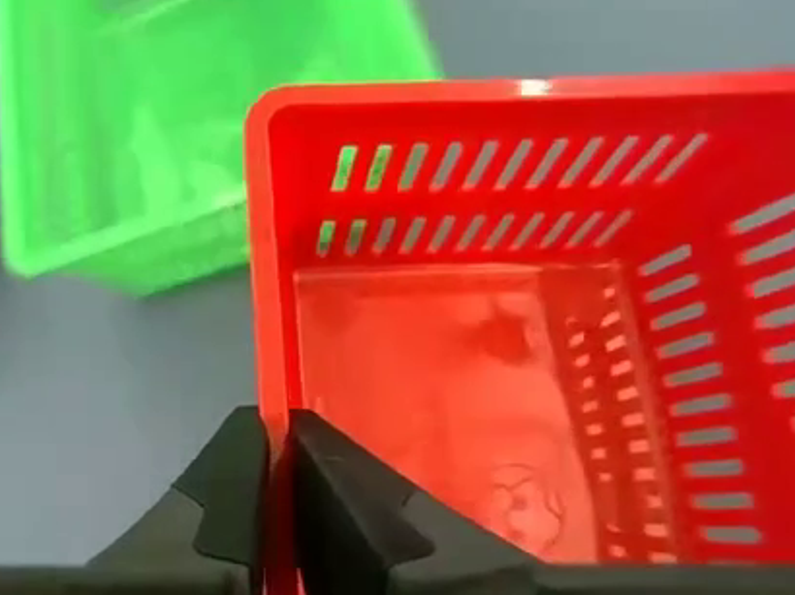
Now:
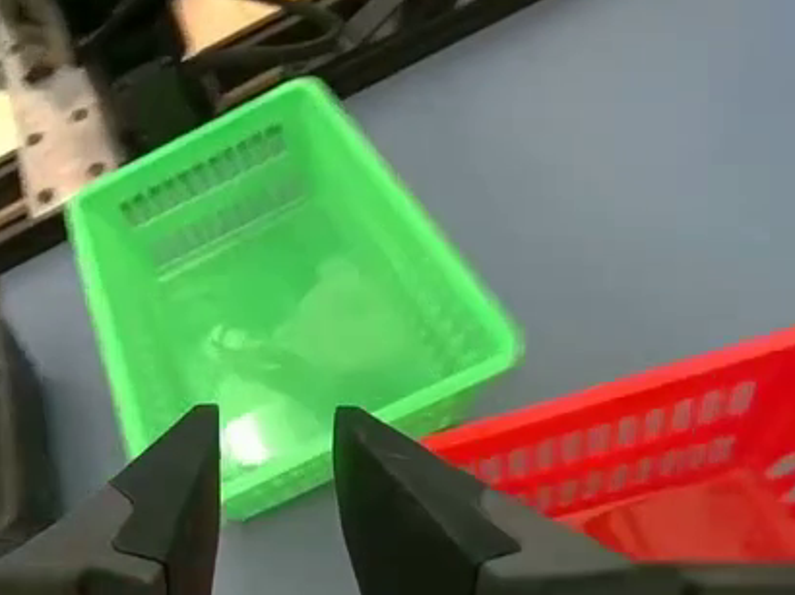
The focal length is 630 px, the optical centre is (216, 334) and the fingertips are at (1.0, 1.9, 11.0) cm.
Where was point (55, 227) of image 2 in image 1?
out of view
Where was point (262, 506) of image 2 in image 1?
[158, 284]
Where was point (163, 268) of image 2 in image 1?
[118, 13]
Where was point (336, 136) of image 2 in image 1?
out of view
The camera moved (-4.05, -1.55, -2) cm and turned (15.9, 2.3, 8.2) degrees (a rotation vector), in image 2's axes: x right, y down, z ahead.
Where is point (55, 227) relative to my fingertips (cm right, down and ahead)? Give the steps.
In image 1: out of view, so can't triangulate
Depth ≈ 33.1 cm
Right of the camera = (x - centre x) · depth / focal length = (55 - 216) · 33.1 / 630 = -8.5 cm
Down from the camera = (y - centre y) · depth / focal length = (227 - 334) · 33.1 / 630 = -5.6 cm
From the fingertips = (right, down, depth) - fingertips = (-8.5, -5.6, 33.1) - (1.0, 1.9, 11.0) = (-9.5, -7.5, 22.1) cm
Would closing now pinch that exact spot? no
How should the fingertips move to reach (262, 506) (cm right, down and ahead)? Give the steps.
In image 1: (158, 284)
Lens distortion: small
With the camera's turn undone = (158, 284) rotated by (-15.9, -2.3, -8.2) degrees = (137, 471)
Parallax in x = 137 - 262 = -125 px
Pixels from centre = 137 - 216 = -79 px
Depth = (focal length · move right - pixels from centre · move ahead) / parallax = (630 · (-4.05) - (-79) · (-2)) / (-125) = (-2551.5 - 158) / (-125) = -2709.5 / (-125) = 21.7 cm
Right of the camera = (x - centre x) · depth / focal length = (262 - 216) · 21.7 / 630 = 1.6 cm
Down from the camera = (y - centre y) · depth / focal length = (506 - 334) · 21.7 / 630 = 5.9 cm
From the fingertips = (right, down, depth) - fingertips = (1.6, 5.9, 21.7) - (1.0, 1.9, 11.0) = (0.6, 4.0, 10.7) cm
Would closing now pinch that exact spot? no
